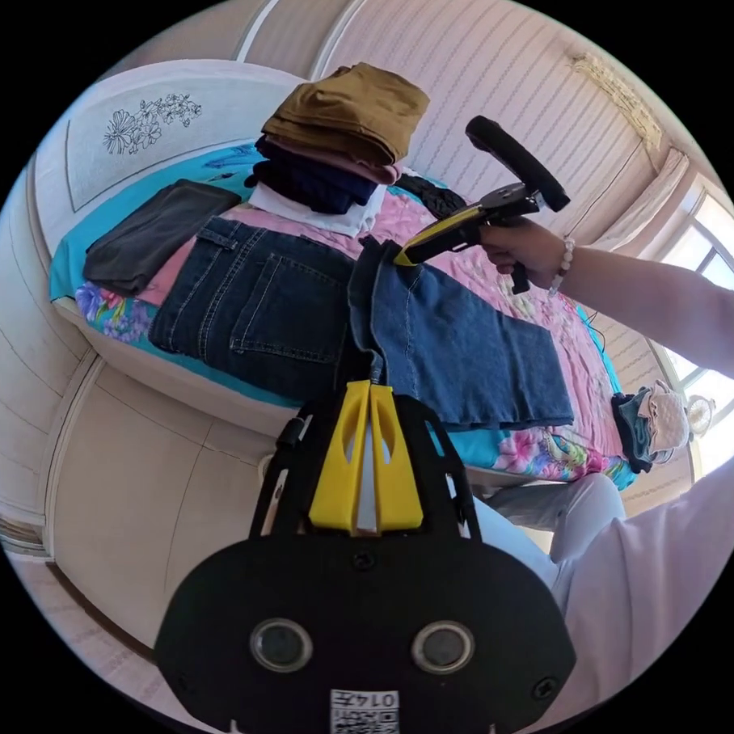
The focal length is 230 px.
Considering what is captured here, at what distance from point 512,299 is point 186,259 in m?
0.785

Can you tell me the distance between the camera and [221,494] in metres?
0.587

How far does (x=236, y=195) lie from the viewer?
0.398m

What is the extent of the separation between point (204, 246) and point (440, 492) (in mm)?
370

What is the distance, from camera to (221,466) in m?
0.631

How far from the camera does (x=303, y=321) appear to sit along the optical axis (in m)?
0.262

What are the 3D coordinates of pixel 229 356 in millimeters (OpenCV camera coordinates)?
(-154, -13, 231)

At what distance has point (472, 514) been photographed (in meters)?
0.058

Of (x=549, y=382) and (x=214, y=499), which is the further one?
(x=214, y=499)

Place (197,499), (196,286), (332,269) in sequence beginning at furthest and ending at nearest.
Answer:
1. (197,499)
2. (332,269)
3. (196,286)

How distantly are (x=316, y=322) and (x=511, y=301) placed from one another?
617mm

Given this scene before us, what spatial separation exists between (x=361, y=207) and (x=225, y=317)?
1.163ft

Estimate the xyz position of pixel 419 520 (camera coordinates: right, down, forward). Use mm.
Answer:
(15, 45, 57)

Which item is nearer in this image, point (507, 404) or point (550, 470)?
point (507, 404)

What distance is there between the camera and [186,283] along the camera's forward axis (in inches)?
9.13

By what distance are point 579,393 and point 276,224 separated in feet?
2.794

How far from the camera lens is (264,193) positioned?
1.195 ft

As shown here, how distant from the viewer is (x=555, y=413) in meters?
0.321

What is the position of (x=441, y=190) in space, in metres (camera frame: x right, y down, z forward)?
(0.383, -0.937, 0.963)

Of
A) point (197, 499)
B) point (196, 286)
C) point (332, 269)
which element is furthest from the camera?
point (197, 499)

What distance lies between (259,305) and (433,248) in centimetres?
21.6

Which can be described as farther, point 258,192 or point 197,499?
point 197,499

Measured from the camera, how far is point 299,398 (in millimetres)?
252
